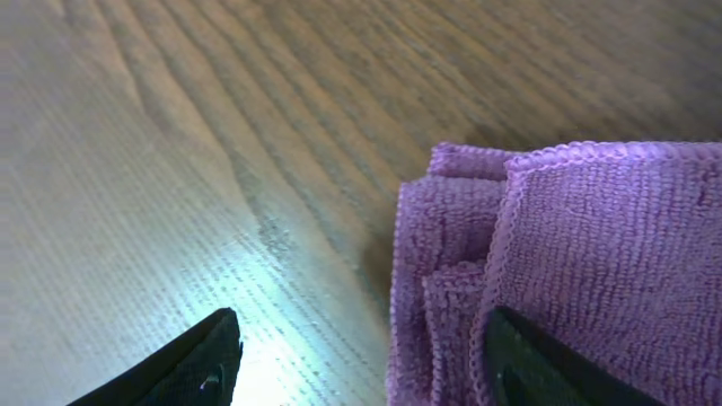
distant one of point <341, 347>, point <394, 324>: point <341, 347>
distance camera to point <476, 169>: 10.9 cm
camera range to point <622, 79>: 12.2 cm
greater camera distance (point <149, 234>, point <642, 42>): point <149, 234>
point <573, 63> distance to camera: 12.6 cm
